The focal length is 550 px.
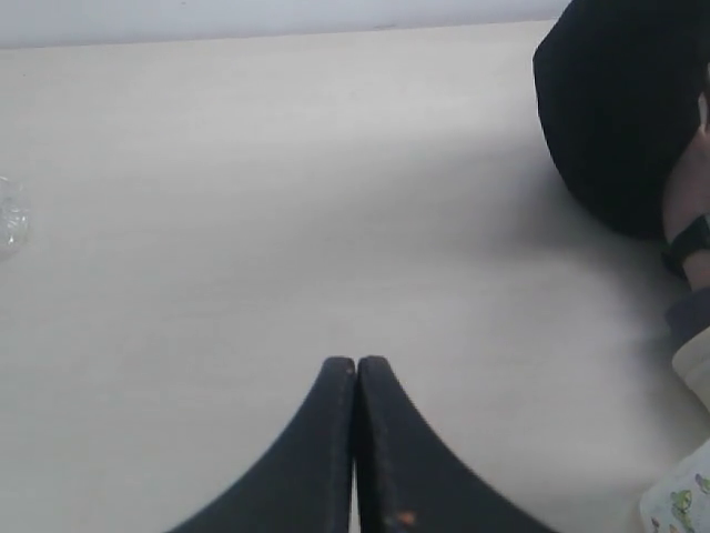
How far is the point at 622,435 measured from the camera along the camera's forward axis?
357mm

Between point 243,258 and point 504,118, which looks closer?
point 243,258

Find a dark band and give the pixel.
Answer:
(690,235)

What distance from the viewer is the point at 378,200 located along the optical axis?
1.652 ft

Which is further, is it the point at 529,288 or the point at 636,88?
the point at 529,288

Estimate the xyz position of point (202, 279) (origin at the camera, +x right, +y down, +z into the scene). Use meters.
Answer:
(-0.122, 0.028, 0.444)

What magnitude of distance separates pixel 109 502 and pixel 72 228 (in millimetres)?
247

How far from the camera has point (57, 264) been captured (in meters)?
0.456

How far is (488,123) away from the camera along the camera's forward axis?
1.896 ft

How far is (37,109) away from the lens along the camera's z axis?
23.72 inches

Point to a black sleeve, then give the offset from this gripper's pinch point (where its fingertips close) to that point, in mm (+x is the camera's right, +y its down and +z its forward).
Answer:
(616, 111), offset (182, -127, 265)

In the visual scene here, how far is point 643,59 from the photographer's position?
1.174 ft

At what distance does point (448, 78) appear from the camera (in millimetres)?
636

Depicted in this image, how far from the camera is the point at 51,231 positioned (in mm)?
481

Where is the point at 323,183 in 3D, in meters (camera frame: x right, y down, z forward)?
(-0.028, -0.058, 0.519)

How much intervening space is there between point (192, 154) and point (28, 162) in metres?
0.159

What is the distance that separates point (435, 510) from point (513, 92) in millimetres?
611

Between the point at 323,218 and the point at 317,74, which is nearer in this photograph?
the point at 323,218

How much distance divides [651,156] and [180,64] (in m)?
0.523
